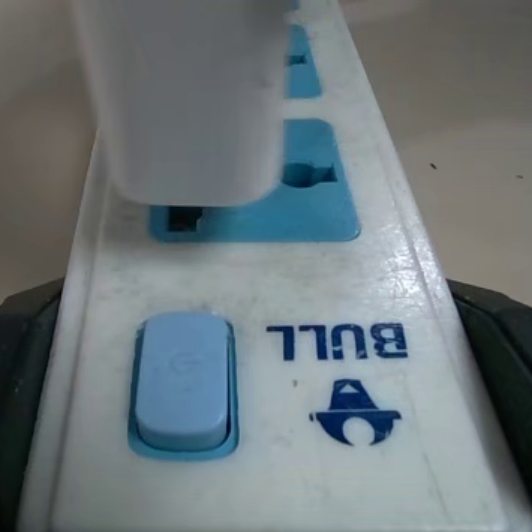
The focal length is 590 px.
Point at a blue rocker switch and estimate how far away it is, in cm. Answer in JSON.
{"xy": [183, 384], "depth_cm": 7.0}
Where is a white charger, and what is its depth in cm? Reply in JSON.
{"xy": [180, 39], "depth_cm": 6.3}
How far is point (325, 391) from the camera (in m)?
0.072
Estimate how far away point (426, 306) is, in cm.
8.0
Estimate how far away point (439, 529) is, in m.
0.062
